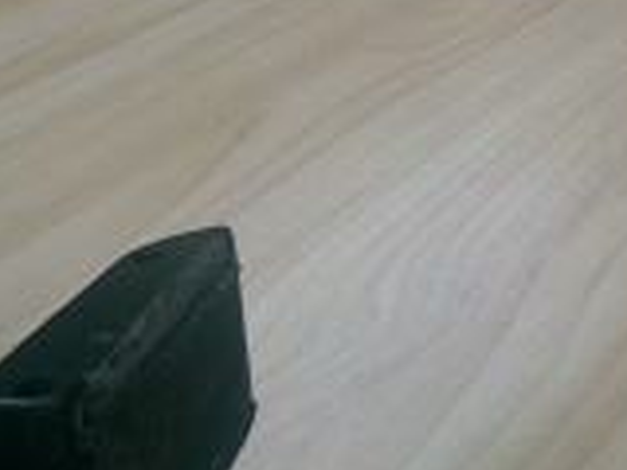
Query: How much depth separates point <154, 268> from point <405, 330> in centimetres?
Result: roughly 13.3cm
Query: Determine the distance from point <405, 330> to point <80, 233>. Answer in centimetres.
Result: roughly 9.7cm
Query: Distance of point <264, 397> relative to point <315, 362> in centimetres?
Result: roughly 1.6cm
Query: Tell me the distance between the camera and point <80, 233>. Answer in centimetres.
Result: roughly 25.9cm
Query: How far from the camera would you say point <315, 362> is in centimetres?
Result: roughly 22.8cm
